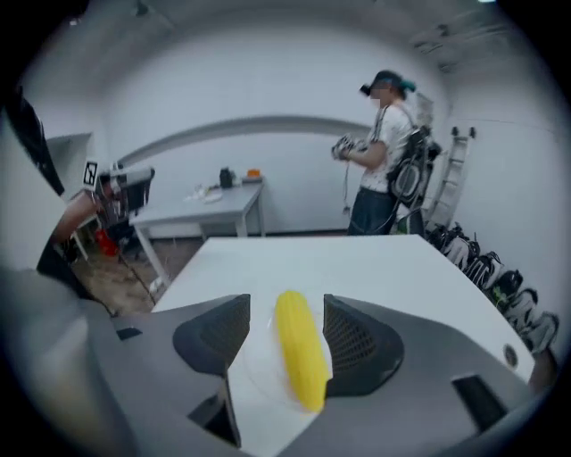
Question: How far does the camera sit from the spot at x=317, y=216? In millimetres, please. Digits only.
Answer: 1845

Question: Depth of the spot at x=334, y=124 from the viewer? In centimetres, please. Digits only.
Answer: 132.0

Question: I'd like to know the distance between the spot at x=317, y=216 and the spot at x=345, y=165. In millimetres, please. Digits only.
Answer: 775

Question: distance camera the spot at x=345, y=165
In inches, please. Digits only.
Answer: 61.0

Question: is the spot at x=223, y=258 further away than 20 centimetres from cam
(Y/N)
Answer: Y

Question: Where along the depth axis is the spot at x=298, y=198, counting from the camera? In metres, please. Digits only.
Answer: 1.727

